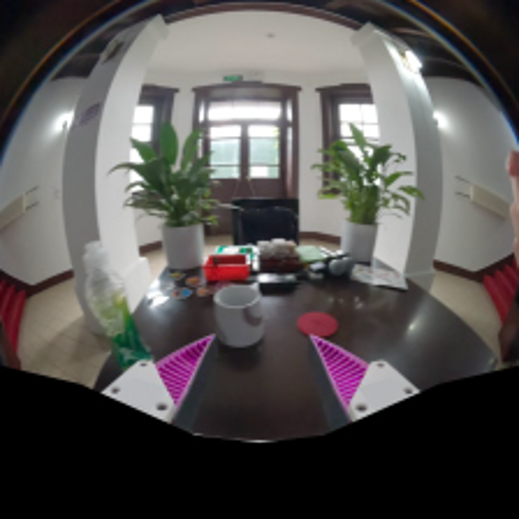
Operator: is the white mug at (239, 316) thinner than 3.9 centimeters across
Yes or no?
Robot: No.
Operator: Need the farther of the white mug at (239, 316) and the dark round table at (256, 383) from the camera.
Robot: The white mug.
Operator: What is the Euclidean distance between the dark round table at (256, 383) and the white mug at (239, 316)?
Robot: 11.8 centimeters.
